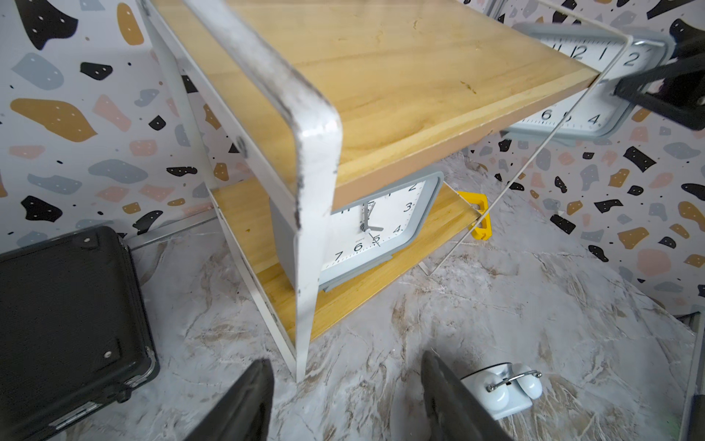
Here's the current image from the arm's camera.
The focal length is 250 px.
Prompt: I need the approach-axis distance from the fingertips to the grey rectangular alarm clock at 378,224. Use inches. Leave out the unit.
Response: 5.4

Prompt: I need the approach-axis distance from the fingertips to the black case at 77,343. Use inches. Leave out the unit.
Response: 4.8

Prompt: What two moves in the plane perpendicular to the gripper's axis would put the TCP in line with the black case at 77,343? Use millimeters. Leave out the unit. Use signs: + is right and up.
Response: -290, -133

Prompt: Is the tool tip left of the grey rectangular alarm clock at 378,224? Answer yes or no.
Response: yes

